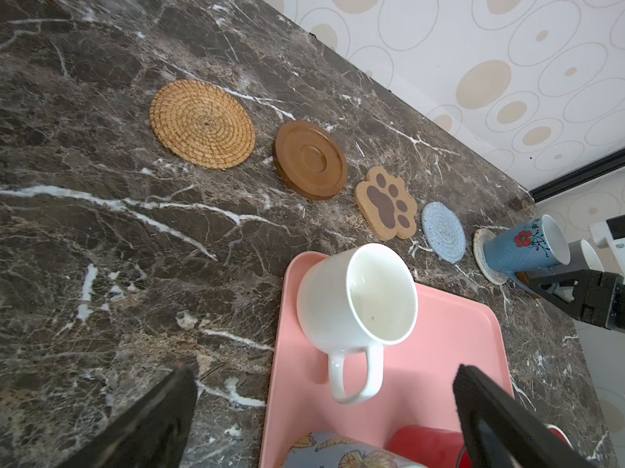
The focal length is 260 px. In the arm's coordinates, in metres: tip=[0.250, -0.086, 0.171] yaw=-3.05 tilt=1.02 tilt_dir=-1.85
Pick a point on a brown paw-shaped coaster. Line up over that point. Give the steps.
Brown paw-shaped coaster: at (387, 205)
Where the gripper would land: (221, 379)
Offset right in the image: about 0.204 m
Offset up in the image: about 0.217 m
Image right, in the arm's axes = (cos(yaw), sin(yaw)) = (cos(-3.05), sin(-3.05)) = (-0.996, -0.091)
Image up, in the arm's axes = (-sin(yaw), cos(yaw)) = (0.091, -0.996)
Move = offset right * image right + offset up * image up = 0.204 * (-0.996, -0.091) + 0.217 * (0.091, -0.996) = (-0.183, -0.235) m
Target = tip + move = (0.250, -0.086) + (-0.183, -0.235) = (0.067, -0.321) m
Distance to move = sqrt((-0.183)^2 + (-0.235)^2) = 0.298 m
Lined up before the move (within 0.02 m)? 0.298 >= 0.02, so no
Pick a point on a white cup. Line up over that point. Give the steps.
White cup: at (374, 291)
Where the gripper would land: (221, 379)
Offset right in the image: about 0.142 m
Offset up in the image: about 0.079 m
Image right, in the arm's axes = (cos(yaw), sin(yaw)) = (cos(-3.05), sin(-3.05)) = (-0.996, -0.091)
Image up, in the arm's axes = (-sin(yaw), cos(yaw)) = (0.091, -0.996)
Move = offset right * image right + offset up * image up = 0.142 * (-0.996, -0.091) + 0.079 * (0.091, -0.996) = (-0.134, -0.092) m
Target = tip + move = (0.250, -0.086) + (-0.134, -0.092) = (0.116, -0.178) m
Distance to move = sqrt((-0.134)^2 + (-0.092)^2) = 0.163 m
Lined up before the move (within 0.02 m)? 0.163 >= 0.02, so no
